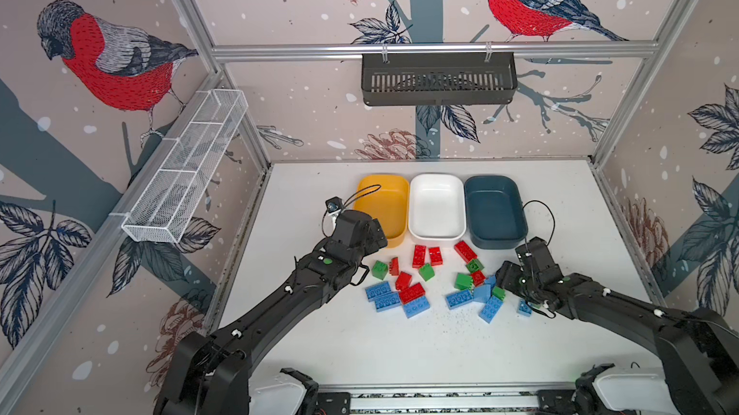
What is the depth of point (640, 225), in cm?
104.5
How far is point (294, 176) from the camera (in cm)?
120.9
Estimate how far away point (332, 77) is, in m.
1.025
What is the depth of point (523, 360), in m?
0.828
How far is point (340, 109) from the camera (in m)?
1.119
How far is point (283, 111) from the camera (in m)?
1.123
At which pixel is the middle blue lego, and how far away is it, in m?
(455, 299), 0.892 m
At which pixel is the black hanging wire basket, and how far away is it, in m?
(398, 79), 1.082 m
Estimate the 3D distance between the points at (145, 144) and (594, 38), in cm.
112.9
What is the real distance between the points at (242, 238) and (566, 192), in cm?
105.0
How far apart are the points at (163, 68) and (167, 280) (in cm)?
48.7
